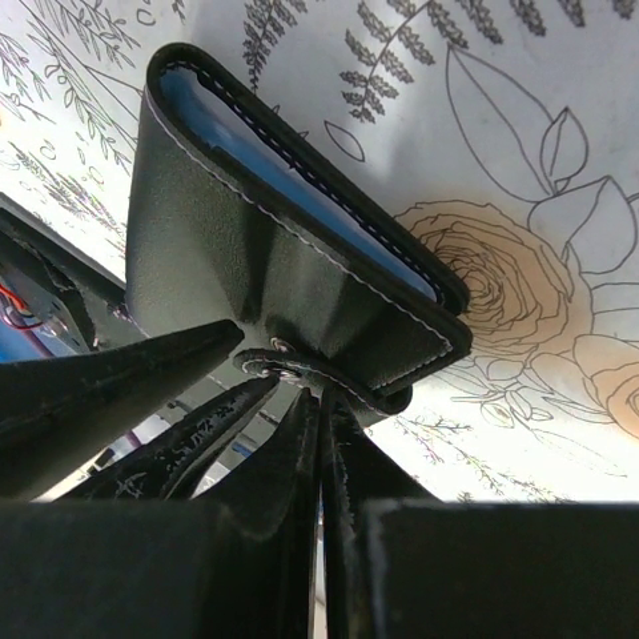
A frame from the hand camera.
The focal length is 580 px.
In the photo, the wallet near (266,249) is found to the left of the gripper.
